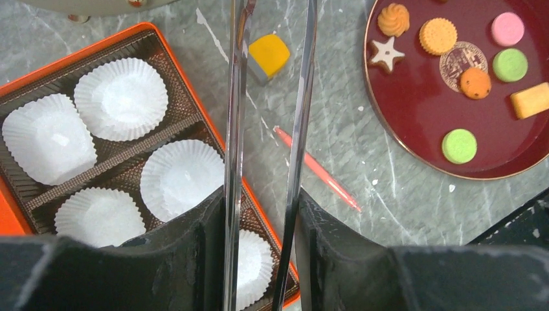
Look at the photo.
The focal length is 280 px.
(1) How far off is the surface at <336, 207> from whoever took this picture? In cm, please. Roughly is fine.
Solution: Approximately 35 centimeters.
(2) quick check: the surface at <255, 219> or the surface at <380, 39> closer to cam?
Solution: The surface at <255, 219>.
(3) What is the Euclidean distance between the surface at <160, 62> and the surface at <54, 168>? In cm, please. Roughly is fine.
Solution: Approximately 16 centimeters.
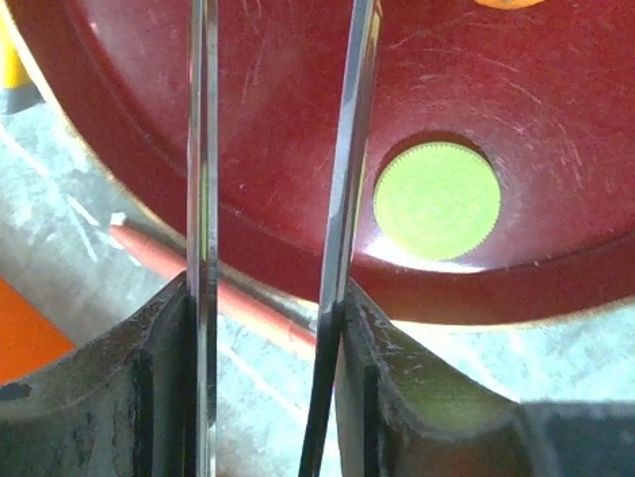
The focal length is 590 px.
(4) How far off is the surface at <60, 270> from whoever took this picture? In cm, please. Roughly is fine.
Solution: Approximately 25 centimeters.
(5) quick check: the surface at <230, 214> or the surface at <96, 447> closer to cam?
Solution: The surface at <96, 447>.
(6) What is the Euclidean distance between the surface at <60, 270> and the surface at <263, 178>? In cm, please. Roughly is fine.
Solution: Approximately 10 centimeters.
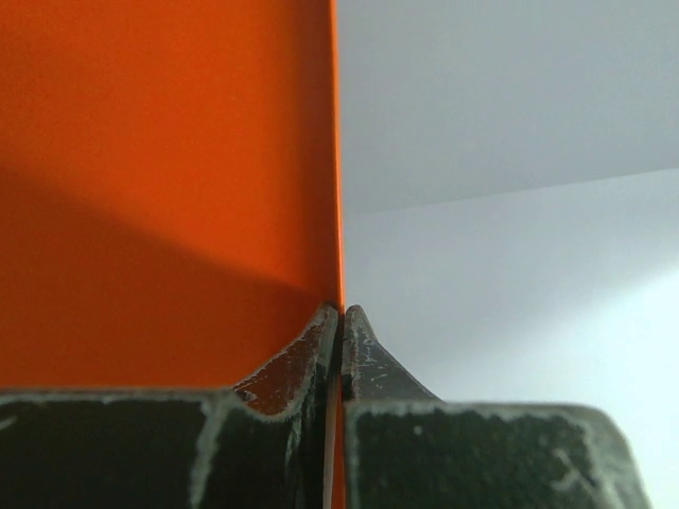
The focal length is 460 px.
(7) How far off is the surface at <56, 264> from whoever took this picture? In cm, please. Roughly is fine.
Solution: Approximately 16 centimeters.
(8) quick check: the surface at <575, 205> or the surface at <32, 230> closer to cam?
Solution: The surface at <32, 230>.
(9) What is the Euclidean distance between the surface at <575, 205> and the surface at <132, 27>? In cm, please. Roughly is fine.
Solution: Approximately 93 centimeters.
